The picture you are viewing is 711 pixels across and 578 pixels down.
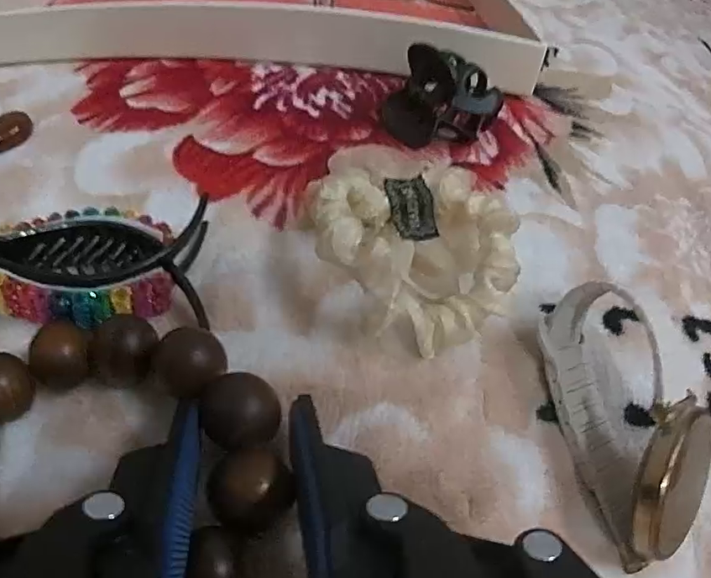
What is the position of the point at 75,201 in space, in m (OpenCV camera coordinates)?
(-0.107, -0.034, 0.177)

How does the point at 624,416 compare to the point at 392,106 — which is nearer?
the point at 624,416

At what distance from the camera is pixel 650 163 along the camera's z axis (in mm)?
259

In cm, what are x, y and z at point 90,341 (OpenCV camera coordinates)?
(-7.1, 1.5, 12.7)

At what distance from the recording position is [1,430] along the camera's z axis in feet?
0.377

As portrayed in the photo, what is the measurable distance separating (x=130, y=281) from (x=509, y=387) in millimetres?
117

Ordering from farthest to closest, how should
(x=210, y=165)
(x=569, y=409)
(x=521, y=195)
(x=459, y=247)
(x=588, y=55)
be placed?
1. (x=588, y=55)
2. (x=521, y=195)
3. (x=210, y=165)
4. (x=459, y=247)
5. (x=569, y=409)

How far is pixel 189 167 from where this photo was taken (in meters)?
0.195

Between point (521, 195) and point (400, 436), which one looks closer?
point (400, 436)

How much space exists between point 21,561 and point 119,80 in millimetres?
245

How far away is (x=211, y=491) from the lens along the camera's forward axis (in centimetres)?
10.6

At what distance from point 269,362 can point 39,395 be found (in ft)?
0.222

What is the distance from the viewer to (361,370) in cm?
14.9

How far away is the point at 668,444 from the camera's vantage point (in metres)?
0.112

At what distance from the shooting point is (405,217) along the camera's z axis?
17.7 centimetres

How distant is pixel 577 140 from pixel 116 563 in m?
0.283

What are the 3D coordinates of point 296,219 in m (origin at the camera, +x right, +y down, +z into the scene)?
(-0.021, -0.025, 0.184)

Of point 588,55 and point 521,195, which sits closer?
point 521,195

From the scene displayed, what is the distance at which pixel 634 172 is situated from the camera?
25.1 centimetres

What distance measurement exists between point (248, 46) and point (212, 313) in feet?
0.540

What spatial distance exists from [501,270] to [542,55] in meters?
0.165

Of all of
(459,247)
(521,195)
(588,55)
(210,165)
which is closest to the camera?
(459,247)

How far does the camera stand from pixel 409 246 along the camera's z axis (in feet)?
0.570
